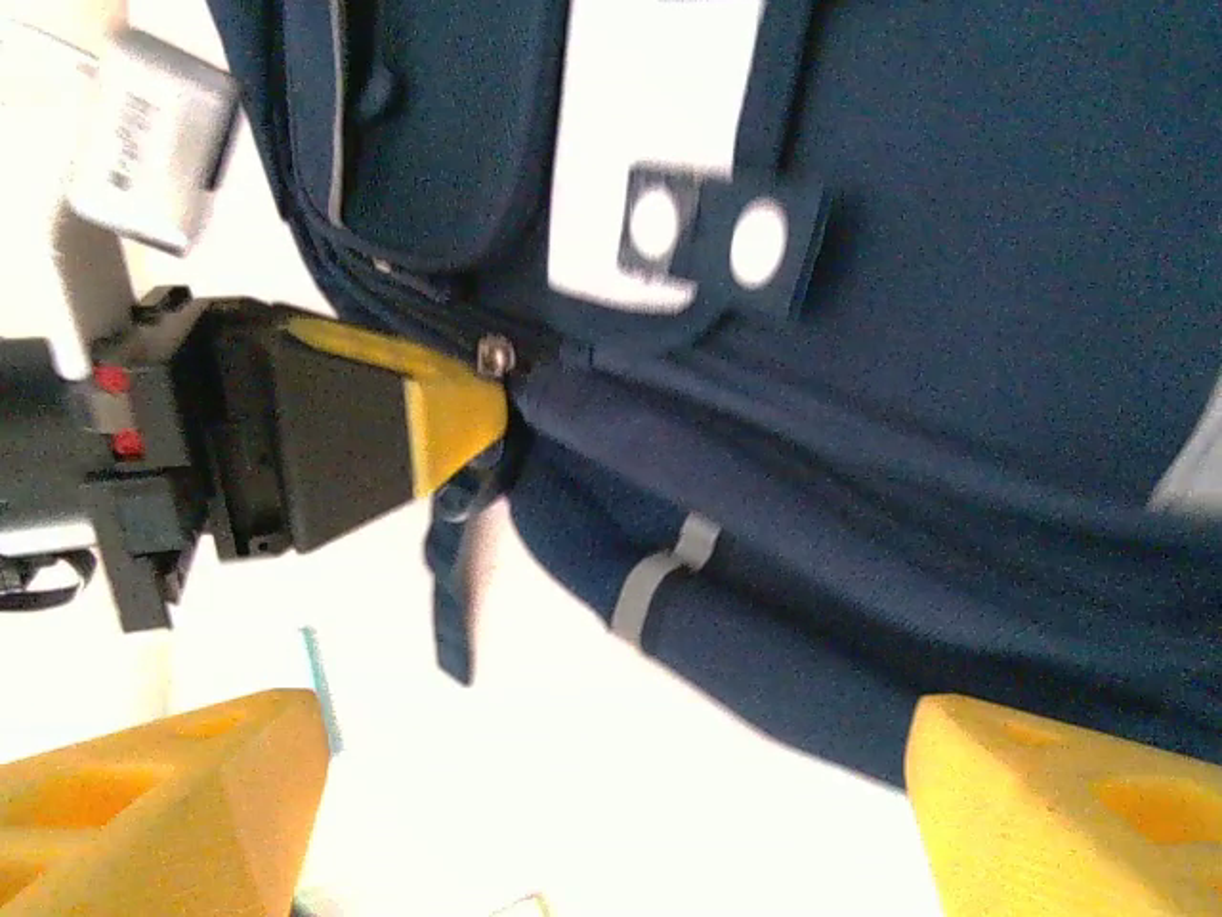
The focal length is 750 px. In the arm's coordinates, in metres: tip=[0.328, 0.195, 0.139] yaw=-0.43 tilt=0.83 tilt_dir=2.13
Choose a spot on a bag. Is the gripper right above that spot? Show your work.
Bag: at (842, 285)
Where the gripper would land: (871, 616)
Gap right in the picture ≈ -0.003 m
Gap up in the picture ≈ 0.064 m
Picture right, in the arm's axes = (cos(yaw), sin(yaw)) = (cos(-0.43), sin(-0.43)) = (0.909, -0.417)
Picture up, in the arm's axes = (-sin(yaw), cos(yaw)) = (0.417, 0.909)
Move = gap right × picture right + gap up × picture up = -0.003 × (0.909, -0.417) + 0.064 × (0.417, 0.909) = (0.024, 0.059) m
Goal = tip + move = (0.328, 0.195) + (0.024, 0.059) = (0.352, 0.254) m
Distance to move = √(0.024² + 0.059²) = 0.064 m
Lined up (within 0.02 m)? 0.064 ≥ 0.02, so no
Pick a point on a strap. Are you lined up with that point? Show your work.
Strap: at (697, 535)
Where the gripper would land: (871, 616)
Gap right in the picture ≈ -0.049 m
Gap up in the picture ≈ 0.009 m
Picture right, in the arm's axes = (cos(yaw), sin(yaw)) = (cos(-0.43), sin(-0.43)) = (0.909, -0.417)
Picture up, in the arm's axes = (-sin(yaw), cos(yaw)) = (0.417, 0.909)
Move = gap right × picture right + gap up × picture up = -0.049 × (0.909, -0.417) + 0.009 × (0.417, 0.909) = (-0.041, 0.029) m
Goal = tip + move = (0.328, 0.195) + (-0.041, 0.029) = (0.287, 0.224) m
Distance to move = √((-0.041)² + 0.029²) = 0.050 m
Lined up (within 0.02 m)? 0.050 ≥ 0.02, so no
